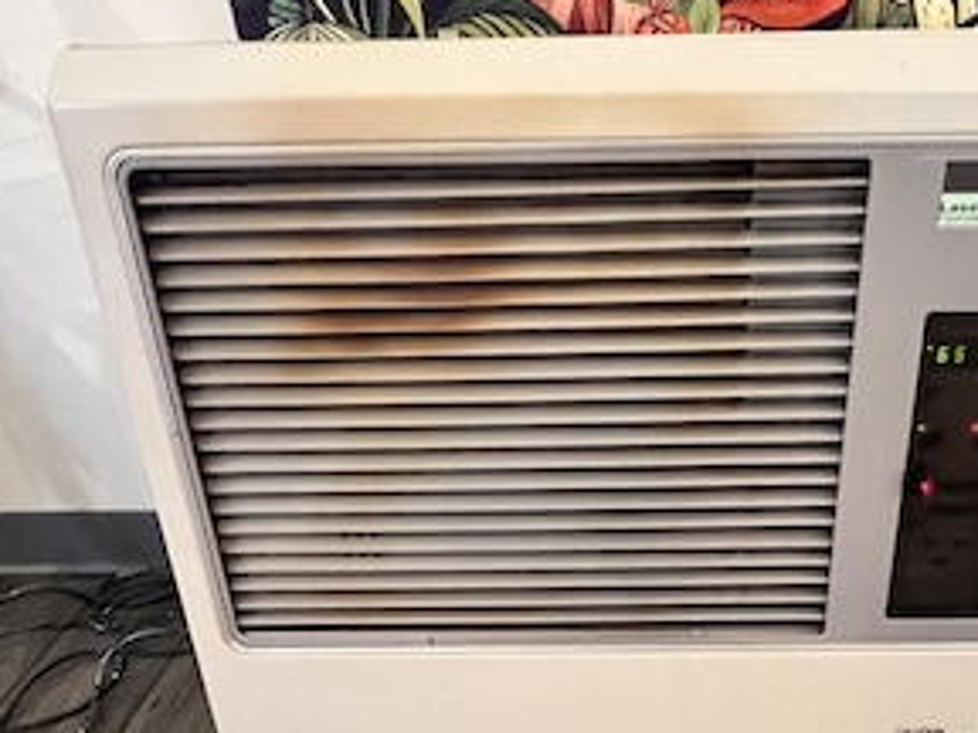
Q1. Distance of the white heater unit seen at x=626, y=425 from the lens? Reply in plain English.
A1. Roughly 96.1 centimeters from the viewpoint.

Q2. How far from the camera would you say the digital display screen seen at x=966, y=459 is? Reply in plain English.
A2. About 98.6 centimeters.

Q3. please estimate depth for pixel x=188, y=500
Reply in plain English.
A3. Pixel x=188, y=500 sits about 98.8 centimeters away.

Q4. Need depth of the heater front grille seen at x=511, y=391 from the camera. Reply in plain English.
A4. Roughly 95.0 centimeters.

